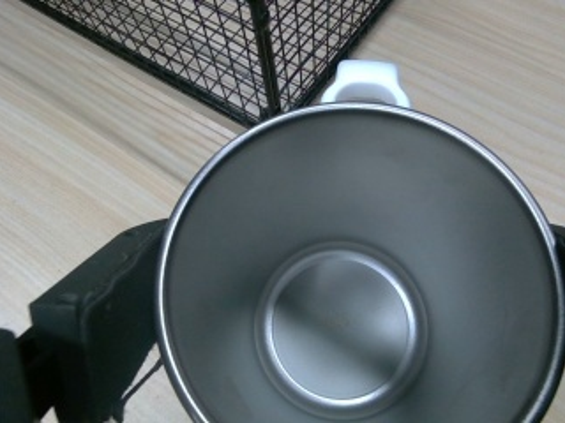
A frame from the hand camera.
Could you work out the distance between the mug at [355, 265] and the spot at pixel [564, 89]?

21.9 cm

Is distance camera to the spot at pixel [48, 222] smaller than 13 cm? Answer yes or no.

no

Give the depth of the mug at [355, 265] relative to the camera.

11.9 cm

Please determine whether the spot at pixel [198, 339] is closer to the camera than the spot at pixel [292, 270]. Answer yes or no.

yes

